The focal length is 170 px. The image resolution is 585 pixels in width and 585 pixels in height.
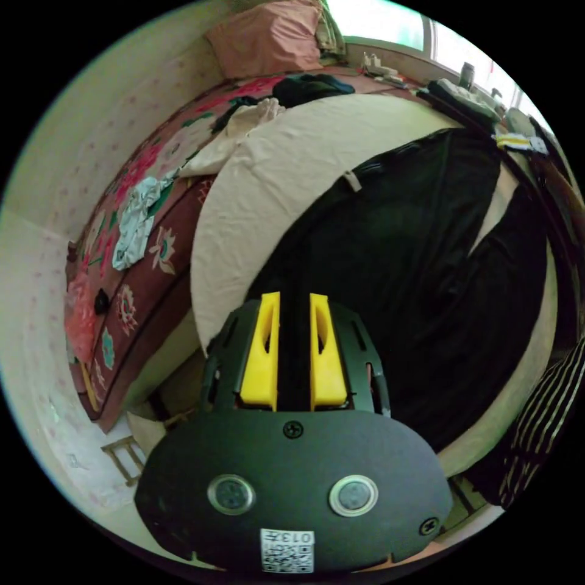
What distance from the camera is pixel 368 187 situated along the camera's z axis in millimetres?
260

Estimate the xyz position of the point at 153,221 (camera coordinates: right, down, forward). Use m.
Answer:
(-0.525, -0.279, 0.471)

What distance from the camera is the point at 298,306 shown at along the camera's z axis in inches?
10.20

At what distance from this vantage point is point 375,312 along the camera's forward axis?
235mm

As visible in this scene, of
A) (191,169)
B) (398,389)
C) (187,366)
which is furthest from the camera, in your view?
(187,366)

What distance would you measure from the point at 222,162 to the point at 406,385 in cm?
68.7

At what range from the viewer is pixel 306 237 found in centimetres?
27.4

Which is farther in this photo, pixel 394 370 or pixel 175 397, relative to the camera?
pixel 175 397

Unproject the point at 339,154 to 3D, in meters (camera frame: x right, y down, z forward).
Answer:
(0.095, -0.308, 0.289)

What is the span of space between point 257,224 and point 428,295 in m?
0.313

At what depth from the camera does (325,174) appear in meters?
0.288

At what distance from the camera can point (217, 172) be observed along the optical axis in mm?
413

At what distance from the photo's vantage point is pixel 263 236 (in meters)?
0.294

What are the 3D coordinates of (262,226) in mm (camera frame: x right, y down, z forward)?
(-59, -128, 297)

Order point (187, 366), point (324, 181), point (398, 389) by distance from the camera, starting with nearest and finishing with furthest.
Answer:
point (398, 389), point (324, 181), point (187, 366)

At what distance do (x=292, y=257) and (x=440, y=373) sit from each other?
305mm

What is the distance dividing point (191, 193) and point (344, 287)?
0.557m

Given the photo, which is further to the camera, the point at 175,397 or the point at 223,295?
the point at 175,397

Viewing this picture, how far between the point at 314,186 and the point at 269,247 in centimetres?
15.1

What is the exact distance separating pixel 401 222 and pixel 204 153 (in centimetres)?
66.5

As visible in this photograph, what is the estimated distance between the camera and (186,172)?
0.442m

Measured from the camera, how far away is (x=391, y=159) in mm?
258
